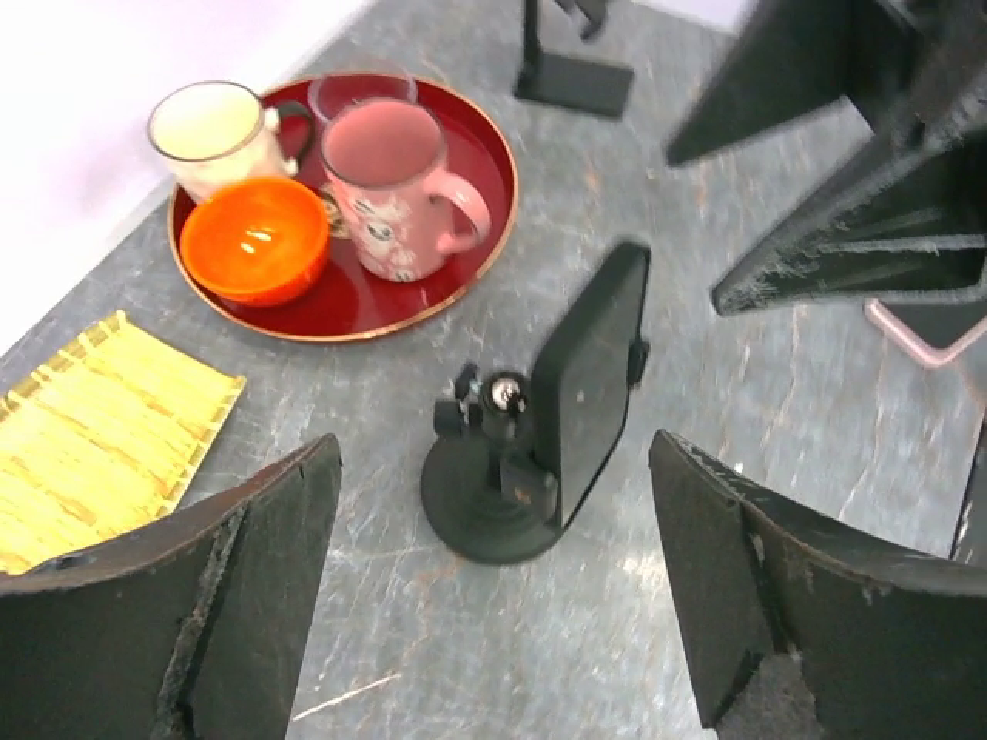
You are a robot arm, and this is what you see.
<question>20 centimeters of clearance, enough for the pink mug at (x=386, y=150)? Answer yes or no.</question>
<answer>yes</answer>
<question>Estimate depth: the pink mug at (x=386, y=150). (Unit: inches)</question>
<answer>17.0 inches</answer>
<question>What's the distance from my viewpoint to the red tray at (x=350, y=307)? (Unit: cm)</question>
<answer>49.5 centimeters</answer>
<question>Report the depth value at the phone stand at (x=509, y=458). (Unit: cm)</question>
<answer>25.3 centimeters</answer>
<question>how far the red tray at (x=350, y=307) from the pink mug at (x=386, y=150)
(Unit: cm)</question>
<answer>13.0 centimeters</answer>
